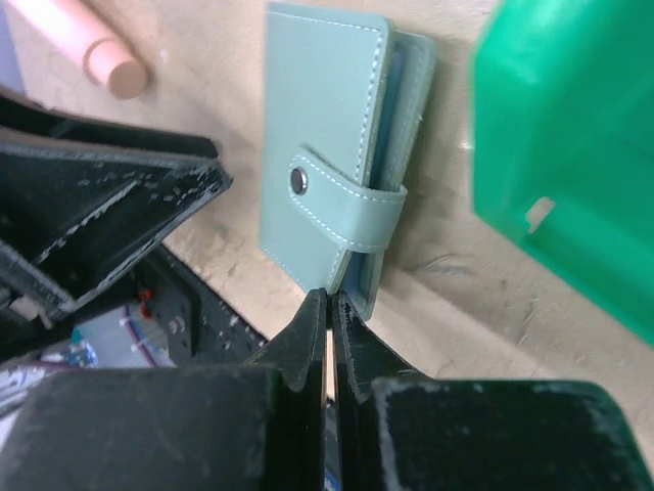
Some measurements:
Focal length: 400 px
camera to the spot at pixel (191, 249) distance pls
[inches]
11.3
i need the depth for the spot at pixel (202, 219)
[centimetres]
26.1
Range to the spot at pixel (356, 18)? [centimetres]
10.5
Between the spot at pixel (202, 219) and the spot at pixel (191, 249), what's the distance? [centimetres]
3.6
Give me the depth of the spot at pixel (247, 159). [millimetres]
207
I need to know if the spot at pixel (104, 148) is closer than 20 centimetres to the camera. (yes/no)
Yes.
